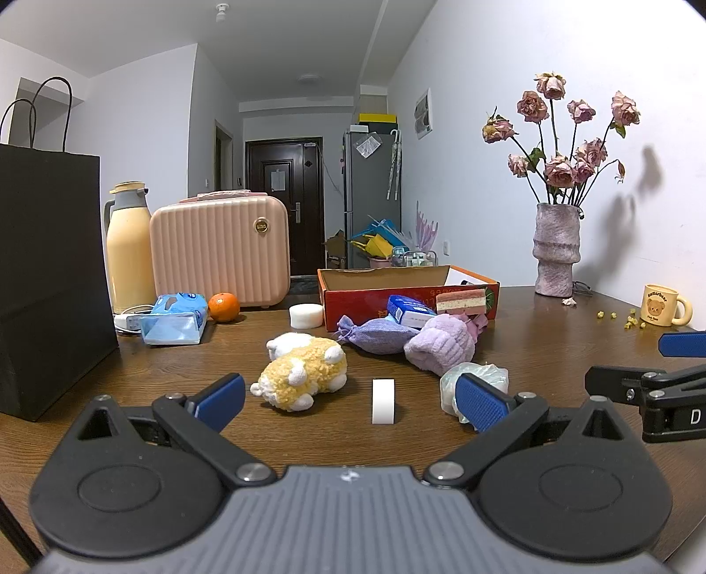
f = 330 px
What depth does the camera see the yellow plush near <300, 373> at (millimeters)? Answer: About 311 millimeters from the camera.
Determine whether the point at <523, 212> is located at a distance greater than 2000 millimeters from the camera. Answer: no
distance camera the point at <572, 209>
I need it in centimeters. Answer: Somewhere near 67.1 centimeters.
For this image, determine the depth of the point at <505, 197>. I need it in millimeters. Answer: 1326 millimeters from the camera.
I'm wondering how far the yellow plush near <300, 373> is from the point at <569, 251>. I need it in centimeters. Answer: approx 73.4 centimeters
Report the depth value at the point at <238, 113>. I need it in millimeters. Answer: The camera is 4073 millimeters from the point at <238, 113>.
